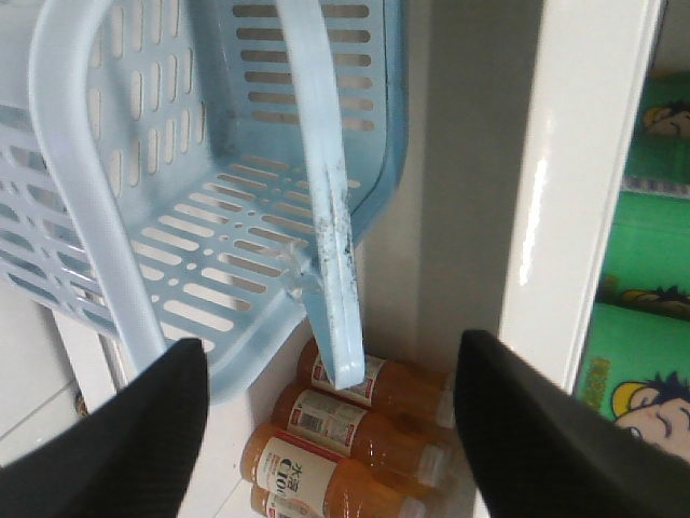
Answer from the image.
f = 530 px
Could you estimate how far the basket seen at (x=65, y=162) is from the camera? In meters, please. 0.173
For my depth test, please say which of the point at (x=445, y=433) and the point at (x=670, y=412) is the farther object. point at (x=445, y=433)
is the point at (x=571, y=142) more distant from the lens than the point at (x=232, y=327)
Yes or no? no
Depth of the point at (x=193, y=165) from the viewer? In meters, please. 0.433
distance the point at (x=445, y=433) and the basket seen at (x=65, y=162)
In meters, please. 0.504
